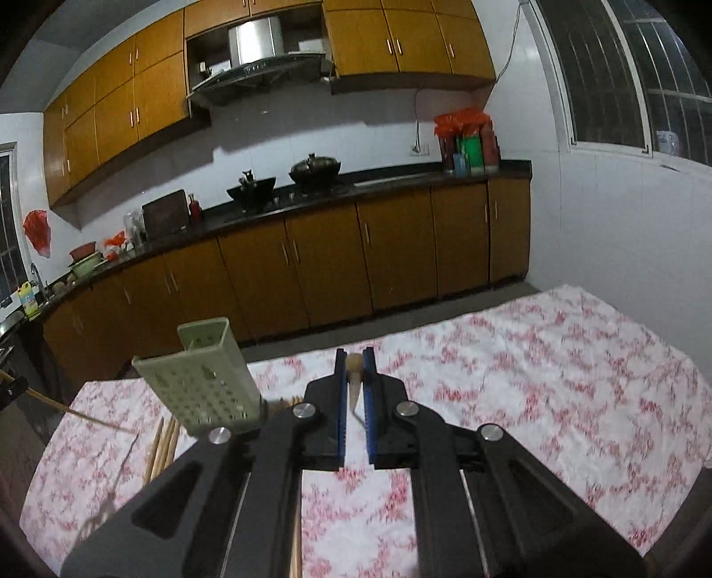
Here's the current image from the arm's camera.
**Question:** What's the camera's distance to the surface at [287, 274]?
**Answer:** roughly 1.46 m

**Question:** What's the camera's distance to the surface at [463, 277]?
**Answer:** roughly 1.64 m

**Question:** What's the camera's distance to the surface at [300, 224]?
**Answer:** roughly 1.36 m

